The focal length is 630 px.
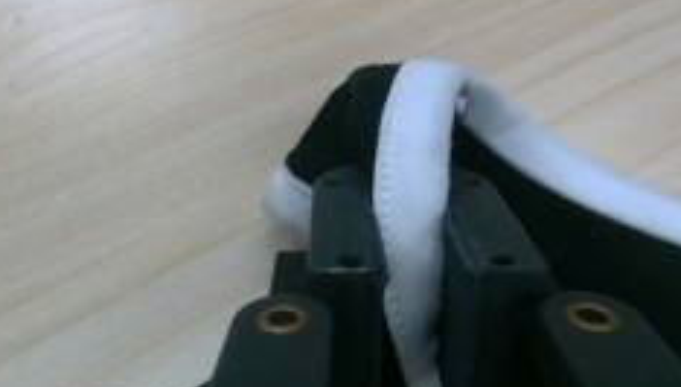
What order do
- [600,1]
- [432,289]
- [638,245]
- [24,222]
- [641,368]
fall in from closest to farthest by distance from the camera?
[641,368] < [432,289] < [638,245] < [24,222] < [600,1]

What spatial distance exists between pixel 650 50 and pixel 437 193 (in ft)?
0.32

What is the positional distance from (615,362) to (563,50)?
4.38 inches

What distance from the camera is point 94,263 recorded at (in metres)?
0.13

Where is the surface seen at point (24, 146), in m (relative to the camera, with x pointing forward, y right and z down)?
(0.146, -0.073, -0.011)

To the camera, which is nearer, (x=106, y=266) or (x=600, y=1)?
(x=106, y=266)

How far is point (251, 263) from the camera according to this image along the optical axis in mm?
131

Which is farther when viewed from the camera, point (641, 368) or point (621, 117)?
point (621, 117)

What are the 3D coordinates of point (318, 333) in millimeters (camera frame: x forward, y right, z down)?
(68, -2, 15)

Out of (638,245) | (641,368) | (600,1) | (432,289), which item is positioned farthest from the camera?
(600,1)

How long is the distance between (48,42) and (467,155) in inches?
4.37

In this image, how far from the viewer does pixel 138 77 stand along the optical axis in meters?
0.16

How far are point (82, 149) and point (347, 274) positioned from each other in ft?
0.31

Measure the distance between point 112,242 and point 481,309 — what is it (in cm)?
8.7

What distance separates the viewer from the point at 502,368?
0.08 m

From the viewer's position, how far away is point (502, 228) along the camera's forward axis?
8.5cm

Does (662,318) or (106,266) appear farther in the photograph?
(106,266)

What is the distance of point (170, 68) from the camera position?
6.16 inches

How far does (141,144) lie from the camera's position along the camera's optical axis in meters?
0.15

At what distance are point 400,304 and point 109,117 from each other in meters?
0.09

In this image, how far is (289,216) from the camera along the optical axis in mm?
123

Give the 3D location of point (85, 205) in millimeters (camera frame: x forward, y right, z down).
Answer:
(139, -56, 2)

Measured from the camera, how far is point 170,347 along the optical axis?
0.12 m
